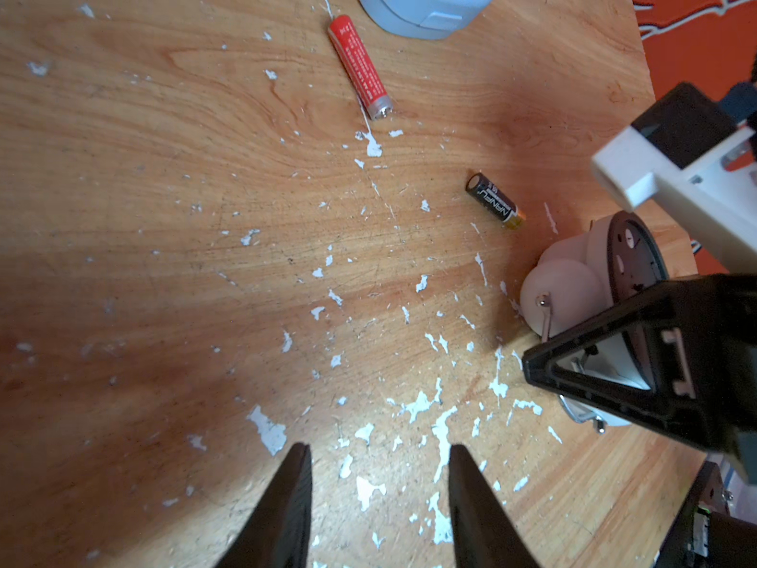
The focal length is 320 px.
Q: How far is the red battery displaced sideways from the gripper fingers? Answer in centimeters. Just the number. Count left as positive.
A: 2.3
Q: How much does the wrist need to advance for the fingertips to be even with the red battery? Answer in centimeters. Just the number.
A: 13.7
